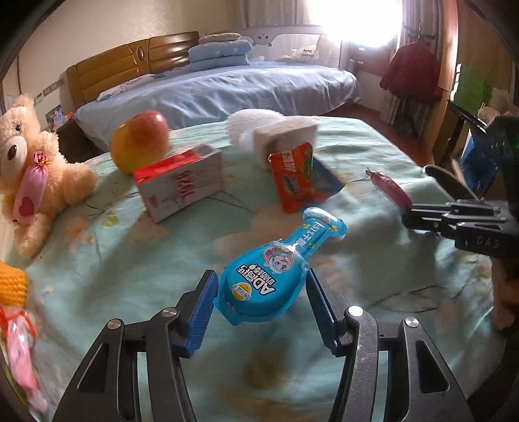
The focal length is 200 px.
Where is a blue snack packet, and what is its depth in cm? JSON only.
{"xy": [276, 276], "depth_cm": 10.8}
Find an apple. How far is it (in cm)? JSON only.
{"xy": [139, 146], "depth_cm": 20.1}
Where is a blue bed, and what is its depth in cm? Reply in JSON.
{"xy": [211, 88], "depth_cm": 41.1}
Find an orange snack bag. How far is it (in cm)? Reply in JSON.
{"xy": [295, 175], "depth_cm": 17.6}
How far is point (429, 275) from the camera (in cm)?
13.2
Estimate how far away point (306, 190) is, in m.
0.181
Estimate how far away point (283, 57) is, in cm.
150.1
